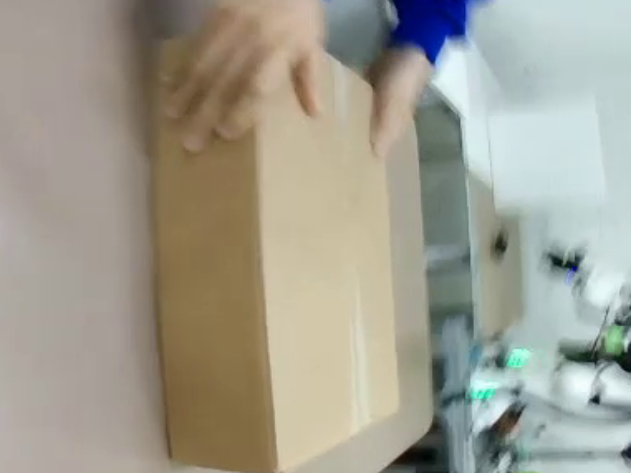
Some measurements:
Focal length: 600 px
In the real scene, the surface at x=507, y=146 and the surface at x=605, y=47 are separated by 959 millimeters, point to point.
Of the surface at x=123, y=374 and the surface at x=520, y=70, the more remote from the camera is the surface at x=520, y=70.
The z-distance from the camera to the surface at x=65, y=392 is 363 millimeters.
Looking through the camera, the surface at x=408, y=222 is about 993 millimeters away.
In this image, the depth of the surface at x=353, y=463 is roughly 734 millimeters.
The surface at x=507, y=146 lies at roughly 2169 millimeters from the camera.
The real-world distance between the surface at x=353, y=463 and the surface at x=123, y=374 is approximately 421 millimeters.
